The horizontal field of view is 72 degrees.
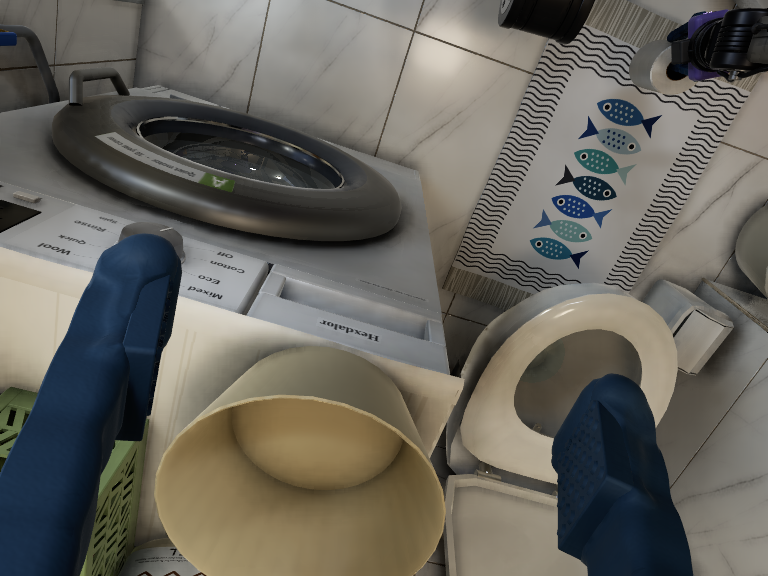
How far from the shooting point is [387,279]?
1.996 feet

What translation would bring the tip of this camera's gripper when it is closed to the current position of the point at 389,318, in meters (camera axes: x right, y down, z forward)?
(0.006, 0.014, 0.404)

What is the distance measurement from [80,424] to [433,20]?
118.0 centimetres

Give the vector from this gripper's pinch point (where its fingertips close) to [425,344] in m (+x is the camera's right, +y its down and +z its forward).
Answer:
(0.040, 0.036, 0.362)

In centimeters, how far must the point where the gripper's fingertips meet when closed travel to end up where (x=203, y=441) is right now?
34.4

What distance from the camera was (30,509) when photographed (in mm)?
62

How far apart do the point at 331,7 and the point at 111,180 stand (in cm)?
71.1

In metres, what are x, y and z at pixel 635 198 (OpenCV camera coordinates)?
(0.587, -0.209, 1.240)

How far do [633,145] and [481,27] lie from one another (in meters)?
0.428

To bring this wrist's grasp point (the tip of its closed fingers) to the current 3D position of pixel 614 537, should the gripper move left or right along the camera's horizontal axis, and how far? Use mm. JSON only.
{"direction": "right", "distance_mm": 43}

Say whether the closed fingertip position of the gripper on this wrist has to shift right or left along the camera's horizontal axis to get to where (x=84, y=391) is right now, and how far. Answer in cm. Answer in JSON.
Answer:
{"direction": "left", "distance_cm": 4.5}

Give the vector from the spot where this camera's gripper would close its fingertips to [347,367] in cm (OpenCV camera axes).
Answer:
(-2.7, 4.4, 27.1)

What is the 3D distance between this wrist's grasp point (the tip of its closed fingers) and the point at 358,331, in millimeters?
344

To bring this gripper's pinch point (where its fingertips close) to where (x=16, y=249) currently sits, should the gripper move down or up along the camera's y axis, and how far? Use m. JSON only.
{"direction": "up", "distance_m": 0.047}

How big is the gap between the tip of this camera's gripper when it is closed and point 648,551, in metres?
0.070

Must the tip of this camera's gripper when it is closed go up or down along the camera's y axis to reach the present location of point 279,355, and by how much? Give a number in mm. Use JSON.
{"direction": "down", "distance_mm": 38}

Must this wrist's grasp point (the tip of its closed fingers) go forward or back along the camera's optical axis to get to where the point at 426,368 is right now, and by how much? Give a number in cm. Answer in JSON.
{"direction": "forward", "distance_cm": 32.6}

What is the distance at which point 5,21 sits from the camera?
735mm

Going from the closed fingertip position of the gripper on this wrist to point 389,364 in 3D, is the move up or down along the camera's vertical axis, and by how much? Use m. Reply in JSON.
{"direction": "down", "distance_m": 0.048}

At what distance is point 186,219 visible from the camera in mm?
593
